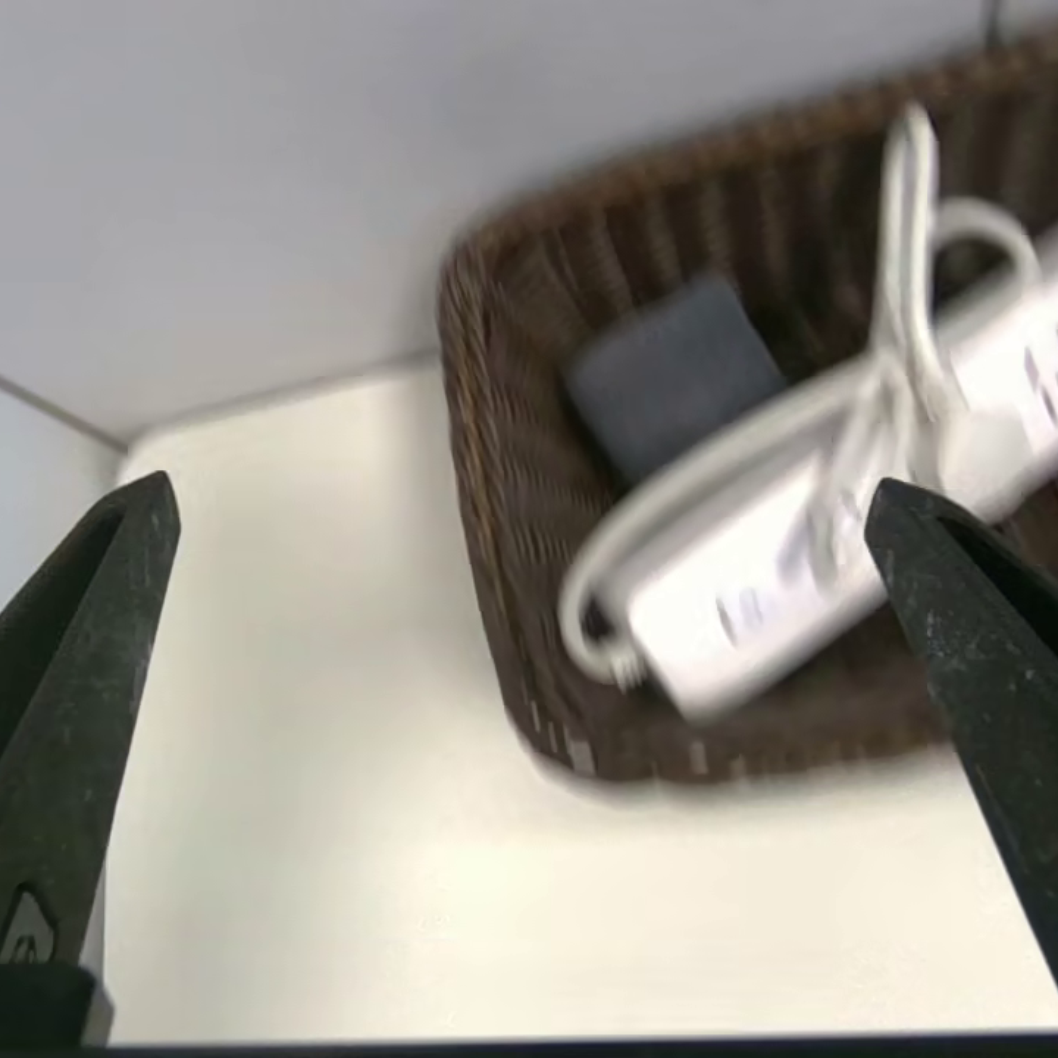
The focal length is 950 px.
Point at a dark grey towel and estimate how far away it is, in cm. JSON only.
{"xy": [669, 368], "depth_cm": 32.0}
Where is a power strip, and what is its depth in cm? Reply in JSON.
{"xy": [986, 426], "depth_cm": 28.1}
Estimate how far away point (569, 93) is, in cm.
29.3
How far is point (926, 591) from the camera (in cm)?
11.1
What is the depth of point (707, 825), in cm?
35.0
